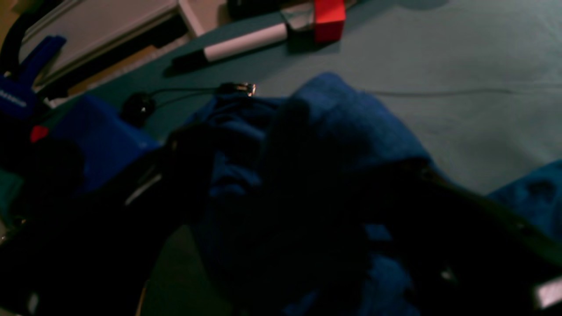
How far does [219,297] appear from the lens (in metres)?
0.22

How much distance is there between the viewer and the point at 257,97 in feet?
0.83

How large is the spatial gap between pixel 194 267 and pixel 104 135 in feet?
0.52

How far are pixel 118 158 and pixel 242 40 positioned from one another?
0.19m

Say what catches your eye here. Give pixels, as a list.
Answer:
- cable [138, 107]

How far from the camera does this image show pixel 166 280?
232 mm

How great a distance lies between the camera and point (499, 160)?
225 mm

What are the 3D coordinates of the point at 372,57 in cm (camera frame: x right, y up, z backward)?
(9.8, 11.7, -27.1)

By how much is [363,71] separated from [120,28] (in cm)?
31.7

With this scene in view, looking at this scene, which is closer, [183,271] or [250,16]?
[183,271]

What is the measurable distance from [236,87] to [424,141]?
0.21 metres

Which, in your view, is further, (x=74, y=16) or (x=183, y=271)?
(x=74, y=16)

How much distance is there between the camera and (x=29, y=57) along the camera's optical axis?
0.911 feet

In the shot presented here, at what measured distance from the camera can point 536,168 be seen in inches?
8.59

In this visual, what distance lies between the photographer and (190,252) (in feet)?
0.77

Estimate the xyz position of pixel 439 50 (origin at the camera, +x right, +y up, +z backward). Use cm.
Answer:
(17.1, 12.2, -26.3)

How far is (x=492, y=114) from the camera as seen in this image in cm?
23.7
